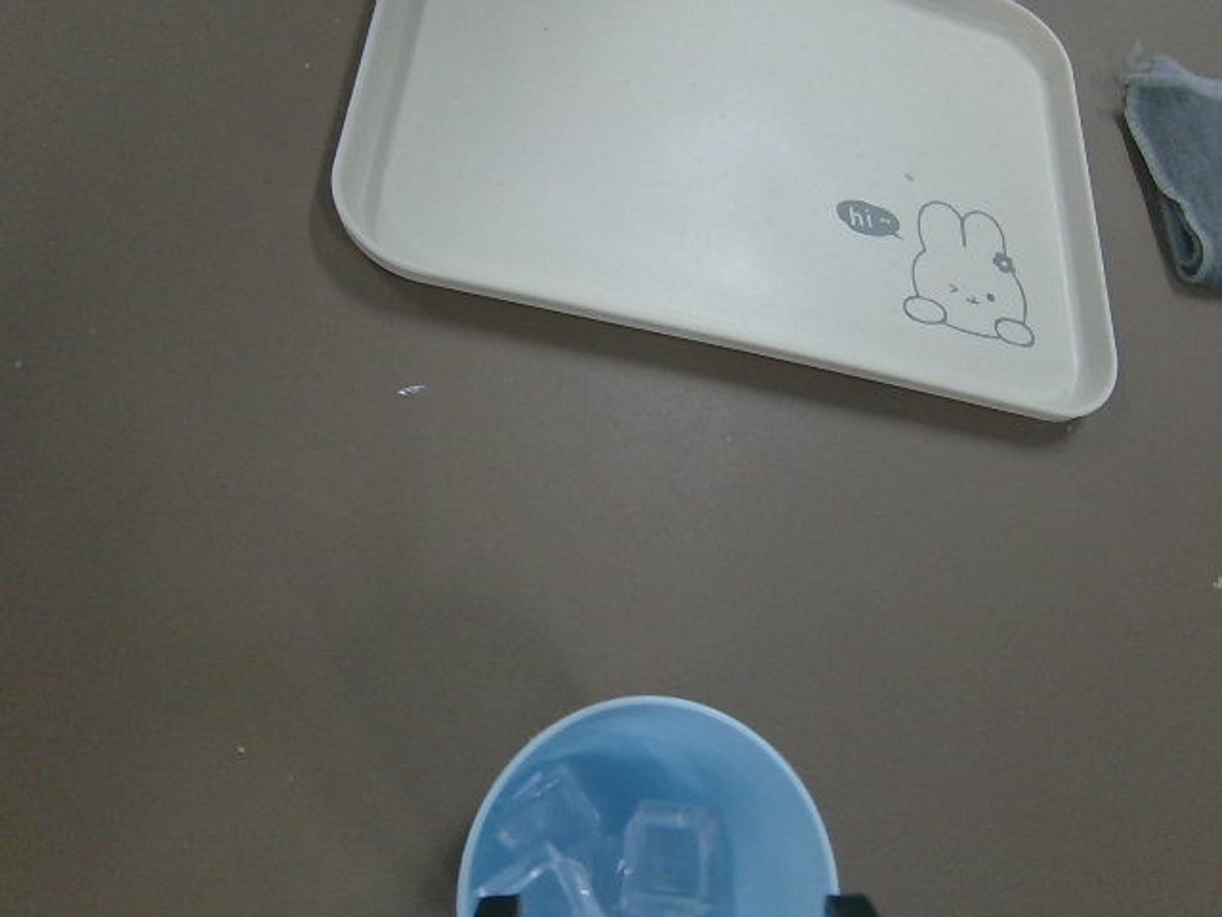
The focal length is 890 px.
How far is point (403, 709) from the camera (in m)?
0.25
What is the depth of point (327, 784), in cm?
23.6
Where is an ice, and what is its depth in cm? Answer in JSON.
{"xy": [673, 839], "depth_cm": 23.3}
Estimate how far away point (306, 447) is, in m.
0.27
